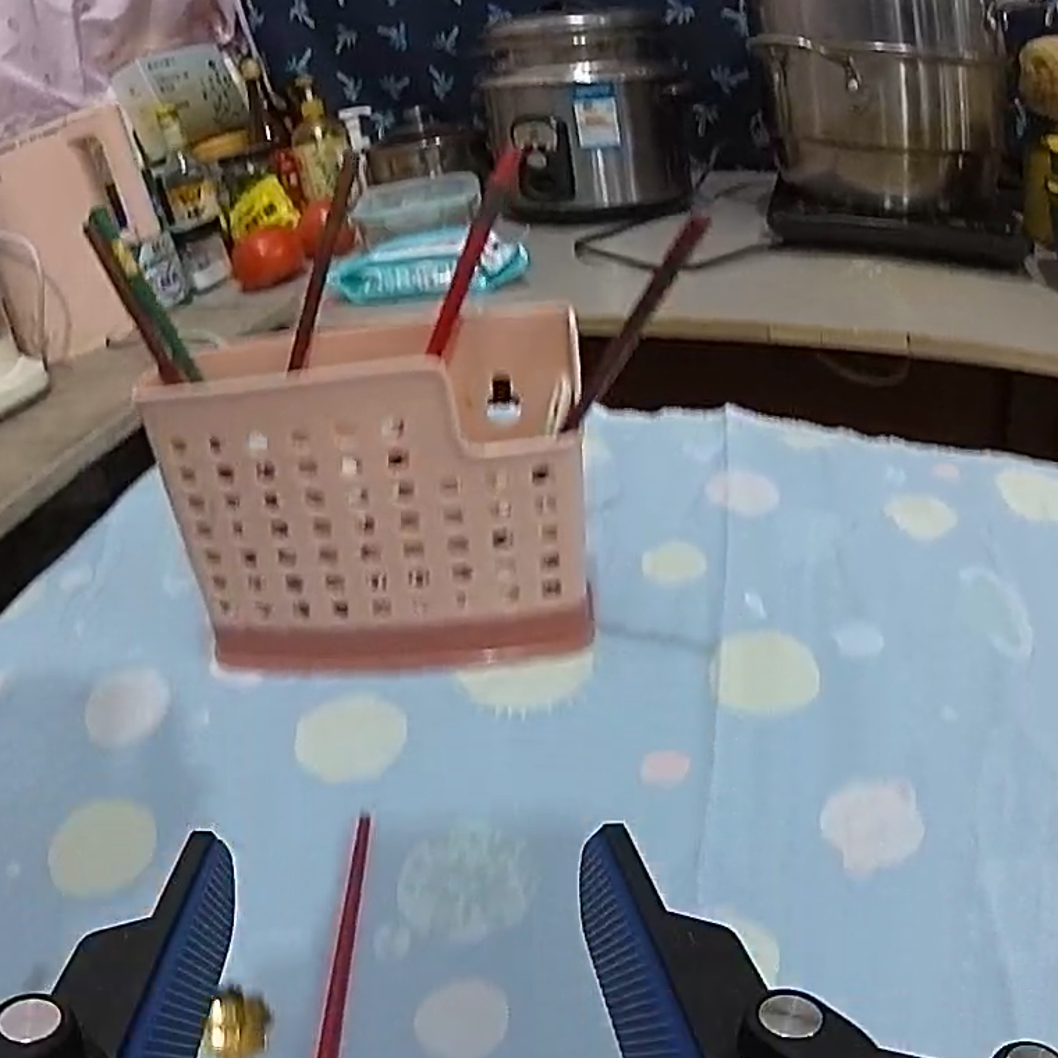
Query: Which way along the image's horizontal axis does the blue planet-print cloth near x=899, y=712 need to go to meet the pink perforated utensil holder near x=382, y=504? Reply with left or right. Return JSON.
Result: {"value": "left"}
Query: Is the pink perforated utensil holder near x=382, y=504 too wide to fit in the gripper, which opens to 40 cm? Return JSON.
Result: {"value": false}
Query: Regarding the picture, is the pink perforated utensil holder near x=382, y=504 down or up from the blue planet-print cloth near x=899, y=712? Return JSON.
Result: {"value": "up"}
